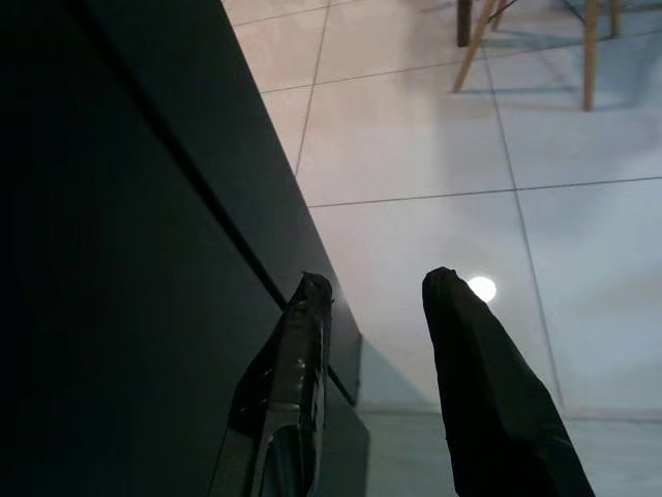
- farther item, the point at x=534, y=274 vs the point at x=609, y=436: the point at x=534, y=274
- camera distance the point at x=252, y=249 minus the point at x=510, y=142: -62.8 centimetres
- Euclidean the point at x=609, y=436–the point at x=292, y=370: 74.4 centimetres
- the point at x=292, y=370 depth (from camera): 7.0 centimetres
